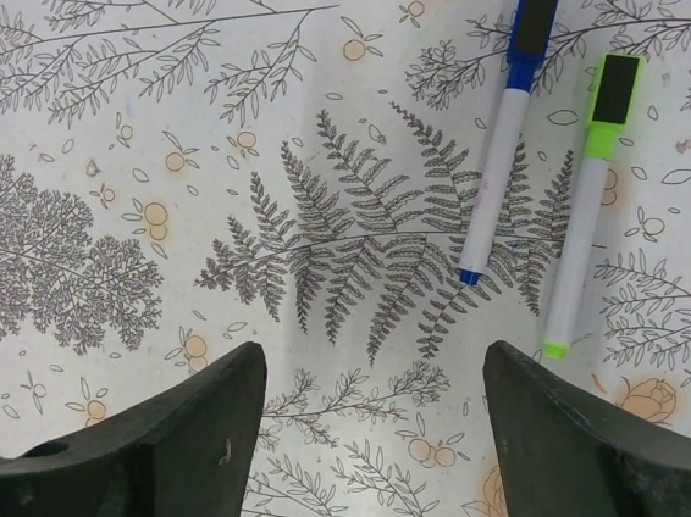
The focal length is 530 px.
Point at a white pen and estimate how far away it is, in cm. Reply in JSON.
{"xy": [620, 66], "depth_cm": 17.5}
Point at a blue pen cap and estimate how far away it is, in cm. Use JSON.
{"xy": [520, 42], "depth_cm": 18.0}
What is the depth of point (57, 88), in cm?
23.1
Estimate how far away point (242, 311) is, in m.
0.223
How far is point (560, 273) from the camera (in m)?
0.190
